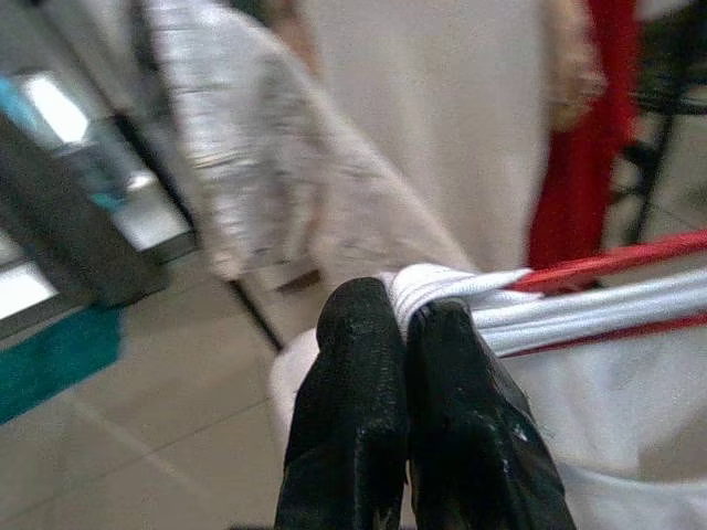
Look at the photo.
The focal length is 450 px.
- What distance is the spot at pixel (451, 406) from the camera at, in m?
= 0.062
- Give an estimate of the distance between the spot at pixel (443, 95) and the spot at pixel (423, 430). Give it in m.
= 0.593
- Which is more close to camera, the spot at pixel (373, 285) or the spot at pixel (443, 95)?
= spot at pixel (373, 285)
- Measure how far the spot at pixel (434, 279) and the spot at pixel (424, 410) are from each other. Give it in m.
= 0.030
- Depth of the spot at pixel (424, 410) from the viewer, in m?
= 0.065
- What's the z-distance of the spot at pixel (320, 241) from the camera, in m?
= 0.590
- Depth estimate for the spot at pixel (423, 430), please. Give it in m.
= 0.065
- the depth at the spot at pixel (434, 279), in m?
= 0.088
